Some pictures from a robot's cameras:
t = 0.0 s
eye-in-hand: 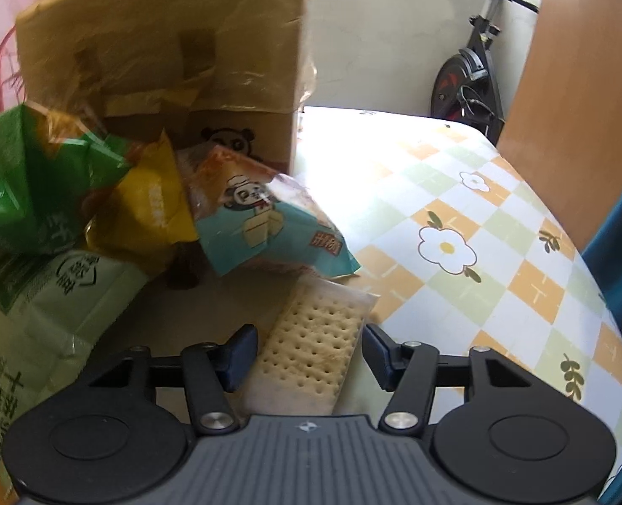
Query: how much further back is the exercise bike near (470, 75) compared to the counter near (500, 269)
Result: 29.6 inches
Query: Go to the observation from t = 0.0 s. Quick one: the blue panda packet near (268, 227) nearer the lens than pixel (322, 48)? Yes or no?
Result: Yes
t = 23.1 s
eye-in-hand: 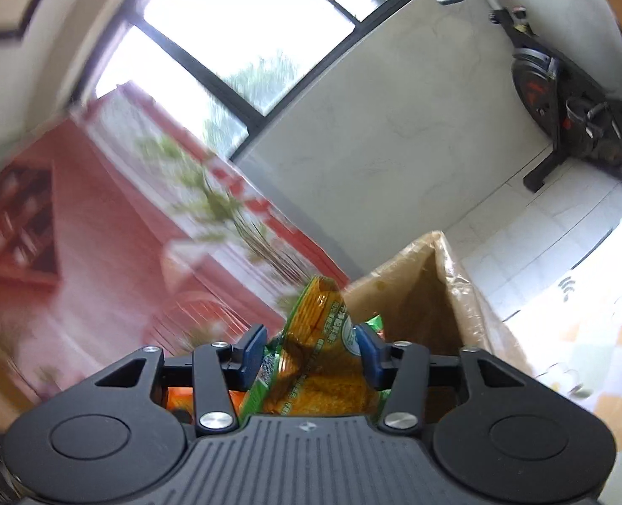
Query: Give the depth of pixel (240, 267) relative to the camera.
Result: 50.4 inches
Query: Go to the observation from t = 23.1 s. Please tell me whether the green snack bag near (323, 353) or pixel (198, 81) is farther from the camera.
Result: Pixel (198, 81)
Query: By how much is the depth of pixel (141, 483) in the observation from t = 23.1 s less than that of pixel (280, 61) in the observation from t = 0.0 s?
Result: 6.6 inches
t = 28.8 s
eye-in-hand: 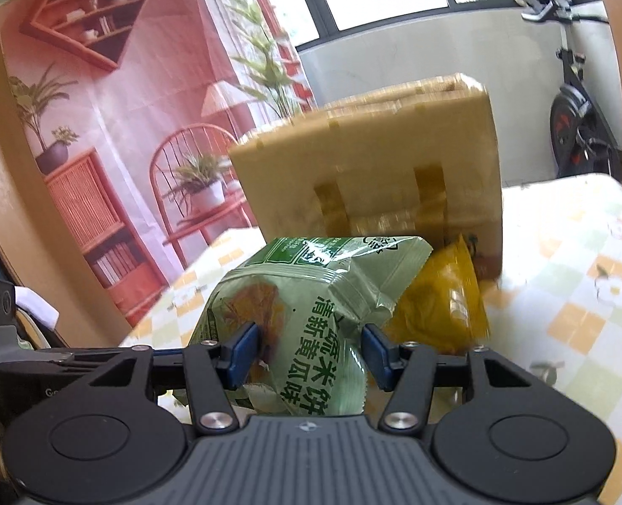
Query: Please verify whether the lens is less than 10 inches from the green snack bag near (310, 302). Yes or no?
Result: Yes
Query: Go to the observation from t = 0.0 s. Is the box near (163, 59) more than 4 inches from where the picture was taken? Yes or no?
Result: Yes
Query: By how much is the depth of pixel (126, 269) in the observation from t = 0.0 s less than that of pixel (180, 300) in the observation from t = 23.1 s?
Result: 36.6 inches
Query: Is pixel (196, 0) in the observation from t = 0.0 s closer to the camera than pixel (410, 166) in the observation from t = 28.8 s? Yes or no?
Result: Yes
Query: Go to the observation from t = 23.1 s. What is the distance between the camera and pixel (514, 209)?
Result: 48.6 inches
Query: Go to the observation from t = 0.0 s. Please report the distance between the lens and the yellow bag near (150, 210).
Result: 6.2 inches
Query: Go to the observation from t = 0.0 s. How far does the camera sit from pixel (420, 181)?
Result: 13.1 inches
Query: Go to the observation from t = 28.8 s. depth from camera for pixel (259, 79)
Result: 49.3 inches
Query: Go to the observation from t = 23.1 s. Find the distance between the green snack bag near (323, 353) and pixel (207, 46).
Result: 80.4 inches
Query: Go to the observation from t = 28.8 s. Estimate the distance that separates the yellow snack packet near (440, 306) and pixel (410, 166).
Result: 5.6 inches
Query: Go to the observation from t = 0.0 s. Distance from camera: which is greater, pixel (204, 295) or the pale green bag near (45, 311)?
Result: Pixel (204, 295)
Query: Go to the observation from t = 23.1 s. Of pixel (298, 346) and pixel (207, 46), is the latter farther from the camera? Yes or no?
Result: Yes
